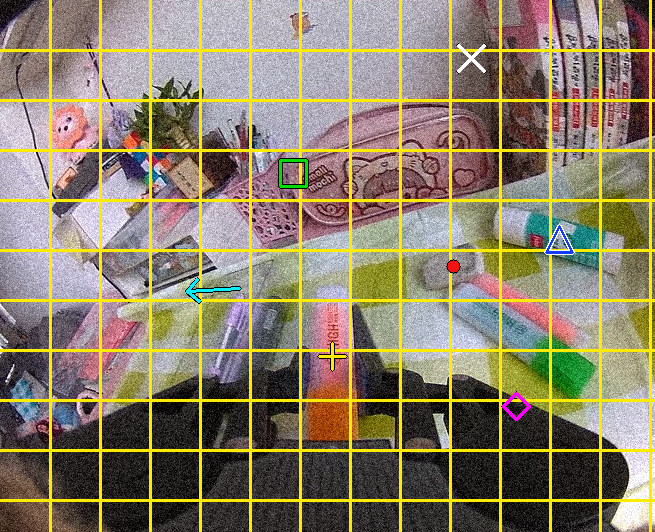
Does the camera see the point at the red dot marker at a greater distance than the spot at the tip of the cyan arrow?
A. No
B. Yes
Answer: A
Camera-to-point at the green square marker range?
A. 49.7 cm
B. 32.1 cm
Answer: B
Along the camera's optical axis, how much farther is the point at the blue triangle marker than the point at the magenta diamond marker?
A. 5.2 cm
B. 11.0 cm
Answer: B
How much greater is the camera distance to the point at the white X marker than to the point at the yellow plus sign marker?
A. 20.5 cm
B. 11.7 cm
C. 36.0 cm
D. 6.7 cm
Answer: B
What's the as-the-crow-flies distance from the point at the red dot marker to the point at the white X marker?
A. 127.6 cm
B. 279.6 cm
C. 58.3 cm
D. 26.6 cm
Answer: D
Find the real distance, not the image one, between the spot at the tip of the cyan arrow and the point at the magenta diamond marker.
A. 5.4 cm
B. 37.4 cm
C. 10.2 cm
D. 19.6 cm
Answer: B
